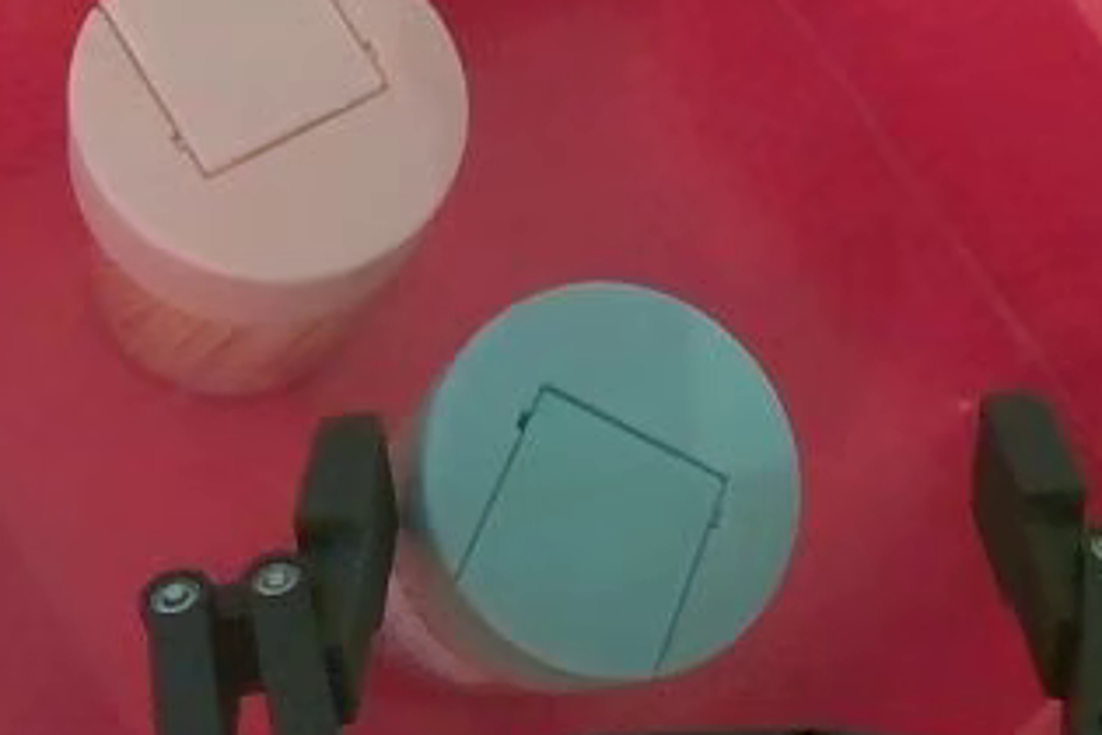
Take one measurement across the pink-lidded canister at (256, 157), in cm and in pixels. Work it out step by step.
True size: about 4.7 cm
Edges: (71, 157), (460, 157)
Size in the image = 460 - 71 = 389 px
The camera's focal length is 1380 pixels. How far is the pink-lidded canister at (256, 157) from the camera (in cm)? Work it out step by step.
Distance from the camera = focal length * true size / size in the image = 1380 * 4.7 / 389 = 16.7 cm
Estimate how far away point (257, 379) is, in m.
0.23
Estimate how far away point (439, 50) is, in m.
0.18
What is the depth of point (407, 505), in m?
0.17
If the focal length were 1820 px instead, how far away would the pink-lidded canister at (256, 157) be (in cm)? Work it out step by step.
Distance from the camera = focal length * true size / size in the image = 1820 * 4.7 / 389 = 22.0 cm
